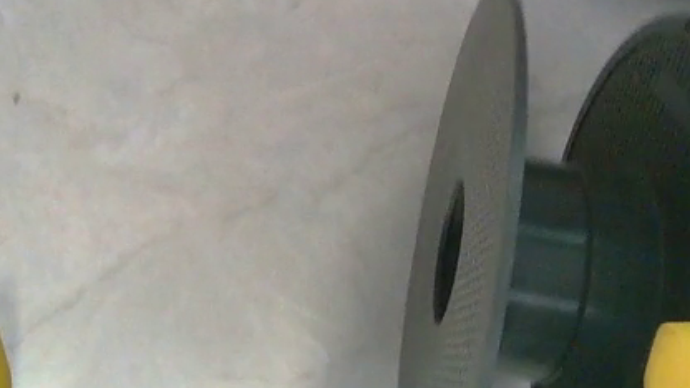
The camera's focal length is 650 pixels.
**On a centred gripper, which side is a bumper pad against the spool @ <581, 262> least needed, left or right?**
left

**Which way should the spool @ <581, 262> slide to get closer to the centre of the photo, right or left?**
left

